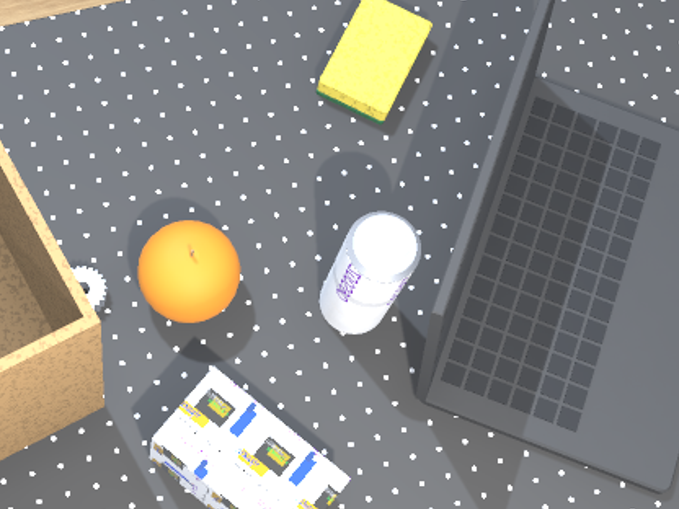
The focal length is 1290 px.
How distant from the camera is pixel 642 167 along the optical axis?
43.06 inches

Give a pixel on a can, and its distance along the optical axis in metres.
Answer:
(369, 271), 0.893 metres

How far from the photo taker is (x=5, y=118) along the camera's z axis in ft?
3.38

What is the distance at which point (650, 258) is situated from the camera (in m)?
1.07

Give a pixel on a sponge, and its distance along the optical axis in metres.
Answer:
(374,57), 1.075 metres

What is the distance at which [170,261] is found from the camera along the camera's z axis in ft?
3.08

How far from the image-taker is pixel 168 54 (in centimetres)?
107.4

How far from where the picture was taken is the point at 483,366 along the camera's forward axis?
1011 mm

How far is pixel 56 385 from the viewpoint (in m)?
0.83
